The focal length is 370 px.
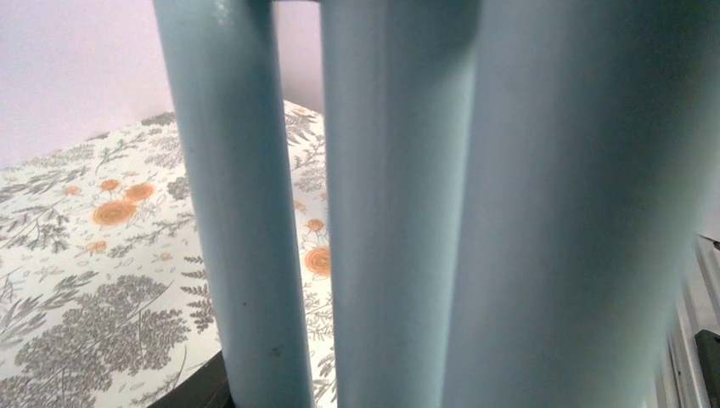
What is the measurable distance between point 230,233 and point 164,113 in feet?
2.059

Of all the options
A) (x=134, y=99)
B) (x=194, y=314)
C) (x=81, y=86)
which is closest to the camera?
(x=194, y=314)

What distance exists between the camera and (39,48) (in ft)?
1.364

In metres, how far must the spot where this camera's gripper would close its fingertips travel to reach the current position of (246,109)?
0.066

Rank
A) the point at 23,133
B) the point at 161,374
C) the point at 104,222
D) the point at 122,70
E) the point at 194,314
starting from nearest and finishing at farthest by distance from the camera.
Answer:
the point at 161,374 < the point at 194,314 < the point at 104,222 < the point at 23,133 < the point at 122,70

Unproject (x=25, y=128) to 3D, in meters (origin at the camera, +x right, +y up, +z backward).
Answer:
(-0.401, 0.088, -0.434)

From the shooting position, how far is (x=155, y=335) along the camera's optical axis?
301mm

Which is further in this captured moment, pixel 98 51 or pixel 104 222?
pixel 98 51

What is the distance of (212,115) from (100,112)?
57.5 cm

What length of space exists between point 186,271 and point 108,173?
201 mm

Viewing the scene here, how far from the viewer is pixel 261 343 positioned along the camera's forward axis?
0.203 ft

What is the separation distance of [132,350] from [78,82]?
0.369 m

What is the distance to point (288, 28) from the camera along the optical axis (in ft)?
2.247

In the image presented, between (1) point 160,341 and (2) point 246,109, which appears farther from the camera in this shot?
(1) point 160,341

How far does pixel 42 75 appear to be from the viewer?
0.429m

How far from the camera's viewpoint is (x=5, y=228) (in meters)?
0.364

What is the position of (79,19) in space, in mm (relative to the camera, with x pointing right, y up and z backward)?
(-339, 221, -437)

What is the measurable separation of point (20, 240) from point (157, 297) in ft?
0.523

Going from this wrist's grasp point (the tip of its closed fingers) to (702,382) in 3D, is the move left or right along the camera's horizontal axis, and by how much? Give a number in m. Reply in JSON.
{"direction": "right", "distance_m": 0.320}

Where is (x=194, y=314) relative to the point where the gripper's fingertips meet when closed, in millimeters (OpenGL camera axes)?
(-149, -63, -226)

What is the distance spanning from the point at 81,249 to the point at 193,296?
12.8 cm

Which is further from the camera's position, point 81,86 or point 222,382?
point 81,86

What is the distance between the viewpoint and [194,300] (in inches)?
13.04

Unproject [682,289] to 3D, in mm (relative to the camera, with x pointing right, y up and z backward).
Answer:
(383, -103, -434)

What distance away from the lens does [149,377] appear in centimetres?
27.4

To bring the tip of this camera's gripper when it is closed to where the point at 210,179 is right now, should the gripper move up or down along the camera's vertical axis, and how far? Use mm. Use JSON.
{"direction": "up", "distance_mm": 38}

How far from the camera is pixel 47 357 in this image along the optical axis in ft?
0.903
